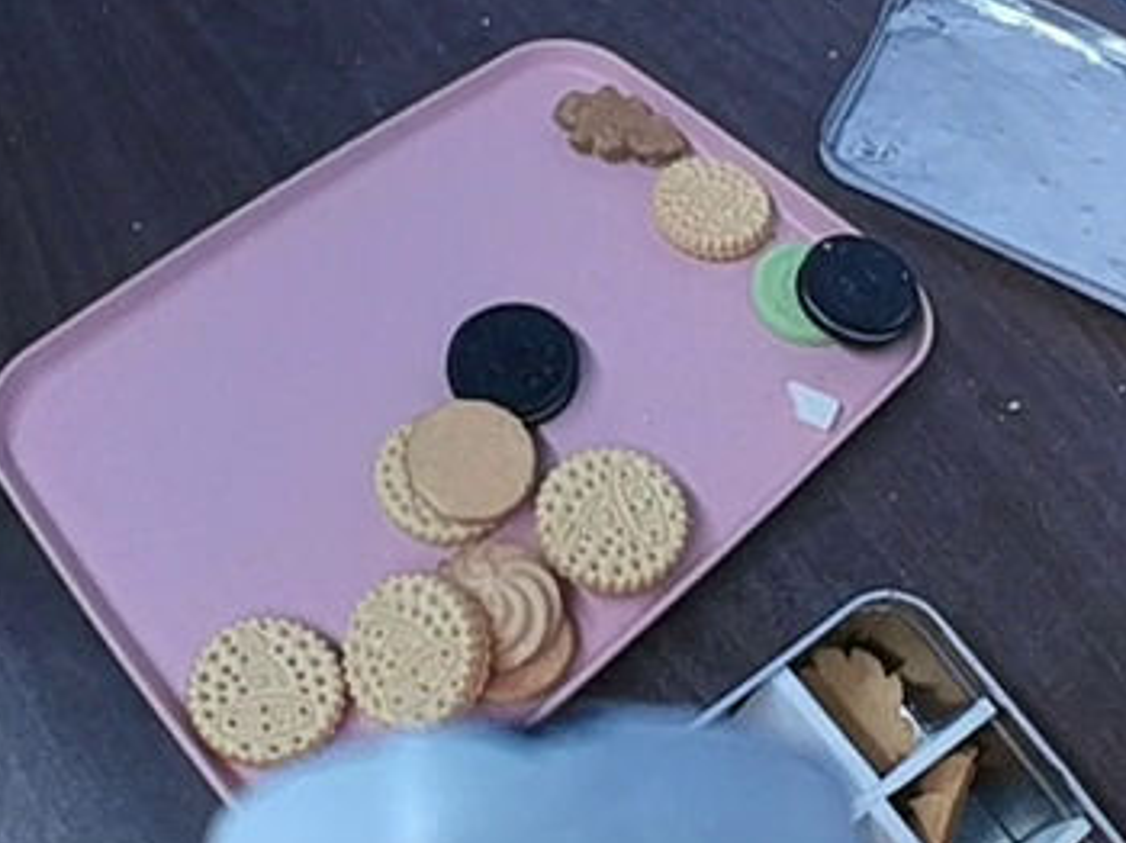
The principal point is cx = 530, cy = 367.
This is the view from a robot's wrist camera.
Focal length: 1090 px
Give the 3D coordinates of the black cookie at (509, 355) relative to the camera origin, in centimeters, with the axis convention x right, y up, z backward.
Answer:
(-0.7, 0.3, -37.7)
